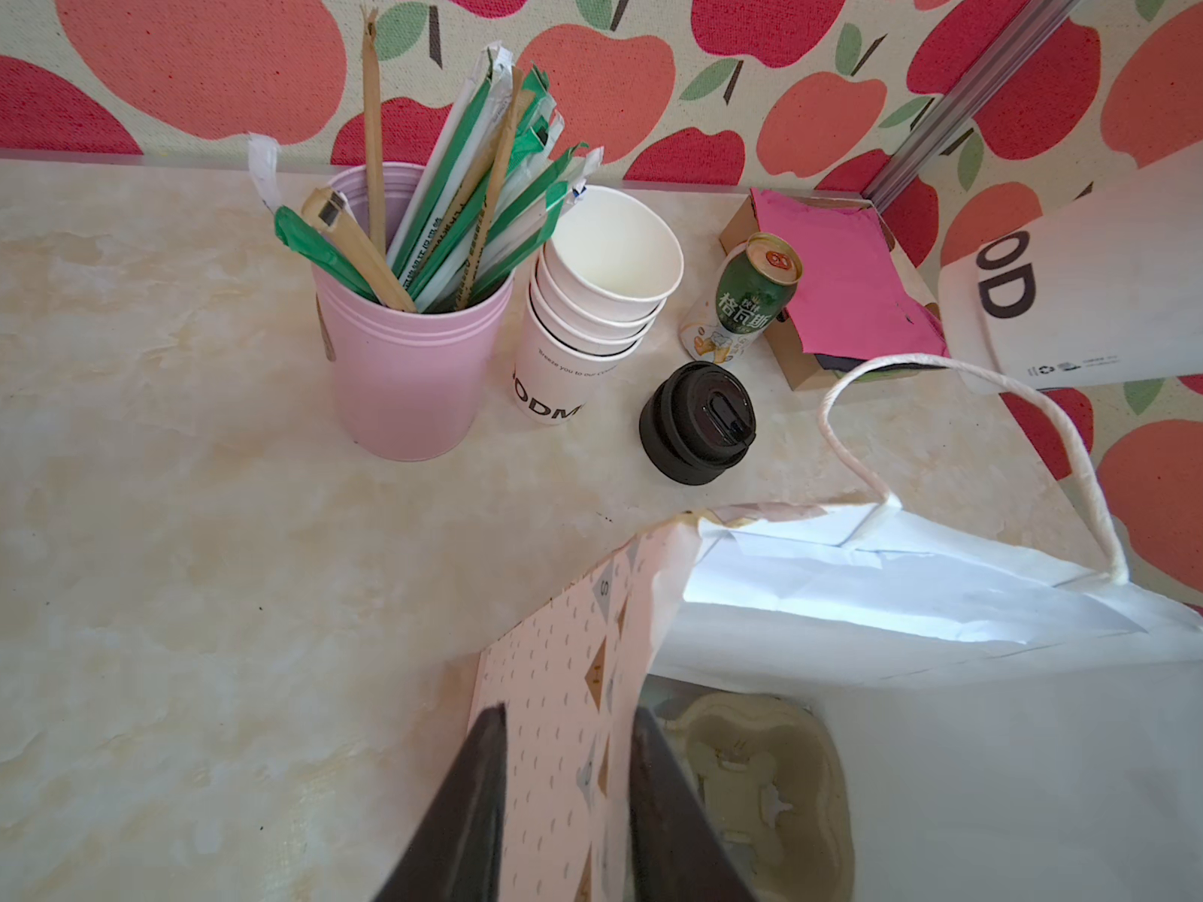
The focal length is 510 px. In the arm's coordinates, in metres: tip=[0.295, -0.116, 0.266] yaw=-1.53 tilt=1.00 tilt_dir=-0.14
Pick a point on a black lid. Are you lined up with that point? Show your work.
Black lid: at (699, 421)
Going straight down, the gripper lands at: (447, 741)
Offset right in the picture ≈ 0.174 m
Offset up in the picture ≈ 0.207 m
Picture right, in the arm's axes = (cos(yaw), sin(yaw)) = (cos(-1.53), sin(-1.53)) = (0.041, -0.999)
Picture up, in the arm's axes = (-sin(yaw), cos(yaw)) = (0.999, 0.041)
Move = offset right × picture right + offset up × picture up = 0.174 × (0.041, -0.999) + 0.207 × (0.999, 0.041) = (0.214, -0.165) m
New position = tip + move = (0.295, -0.116) + (0.214, -0.165) = (0.509, -0.281) m
Distance to move = √(0.214² + (-0.165)²) = 0.270 m
Lined up (within 0.02 m)? 0.270 ≥ 0.02, so no
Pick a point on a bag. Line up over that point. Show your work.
Bag: at (1065, 734)
Going straight down, the gripper lands at: (447, 741)
Offset right in the picture ≈ 0.242 m
Offset up in the picture ≈ -0.002 m
Picture right, in the arm's axes = (cos(yaw), sin(yaw)) = (cos(-1.53), sin(-1.53)) = (0.041, -0.999)
Picture up, in the arm's axes = (-sin(yaw), cos(yaw)) = (0.999, 0.041)
Move = offset right × picture right + offset up × picture up = 0.242 × (0.041, -0.999) + (-0.002) × (0.999, 0.041) = (0.008, -0.242) m
New position = tip + move = (0.295, -0.116) + (0.008, -0.242) = (0.303, -0.358) m
Distance to move = √(0.008² + (-0.242)²) = 0.242 m
Lined up already (within 0.02 m)? 0.242 ≥ 0.02, so no
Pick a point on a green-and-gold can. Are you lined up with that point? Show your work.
Green-and-gold can: at (729, 317)
Going straight down, the gripper lands at: (447, 741)
Offset right in the picture ≈ 0.212 m
Offset up in the picture ≈ 0.307 m
Picture right, in the arm's axes = (cos(yaw), sin(yaw)) = (cos(-1.53), sin(-1.53)) = (0.041, -0.999)
Picture up, in the arm's axes = (-sin(yaw), cos(yaw)) = (0.999, 0.041)
Move = offset right × picture right + offset up × picture up = 0.212 × (0.041, -0.999) + 0.307 × (0.999, 0.041) = (0.315, -0.199) m
New position = tip + move = (0.295, -0.116) + (0.315, -0.199) = (0.610, -0.315) m
Distance to move = √(0.315² + (-0.199)²) = 0.373 m
Lined up (within 0.02 m)? 0.373 ≥ 0.02, so no
